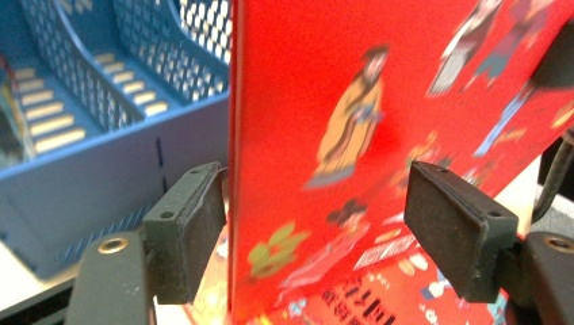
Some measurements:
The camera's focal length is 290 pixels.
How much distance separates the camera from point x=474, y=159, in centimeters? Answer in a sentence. The estimated depth of point x=474, y=159 from the camera is 15.6 centimetres.
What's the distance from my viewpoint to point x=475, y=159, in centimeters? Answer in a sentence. The depth of point x=475, y=159 is 15.7 centimetres.
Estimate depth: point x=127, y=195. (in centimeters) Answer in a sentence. Judging by eye, point x=127, y=195 is 19.0 centimetres from the camera.
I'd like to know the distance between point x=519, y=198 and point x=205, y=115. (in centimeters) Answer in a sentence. The distance of point x=519, y=198 from point x=205, y=115 is about 33.9 centimetres.
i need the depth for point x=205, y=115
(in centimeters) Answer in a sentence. The picture puts point x=205, y=115 at a depth of 20.0 centimetres.
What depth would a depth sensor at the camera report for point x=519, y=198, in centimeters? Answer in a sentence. The camera sees point x=519, y=198 at a depth of 31.9 centimetres.
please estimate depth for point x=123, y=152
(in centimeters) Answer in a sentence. Point x=123, y=152 lies at roughly 16.7 centimetres from the camera.
